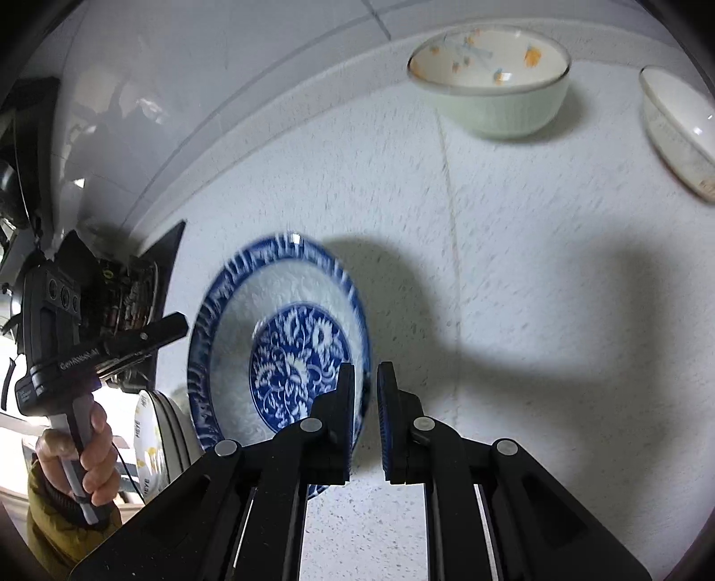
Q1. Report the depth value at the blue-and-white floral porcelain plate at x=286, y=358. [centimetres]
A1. Somewhere near 18.0 centimetres.

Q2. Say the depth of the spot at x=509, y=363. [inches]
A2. Its depth is about 4.3 inches.

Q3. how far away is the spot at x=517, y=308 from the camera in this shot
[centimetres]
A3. That's 11.5 centimetres.

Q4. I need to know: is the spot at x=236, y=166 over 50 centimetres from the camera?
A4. No

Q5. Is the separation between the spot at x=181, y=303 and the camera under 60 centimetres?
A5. Yes

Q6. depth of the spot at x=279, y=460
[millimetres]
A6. The spot at x=279, y=460 sits about 61 millimetres away.

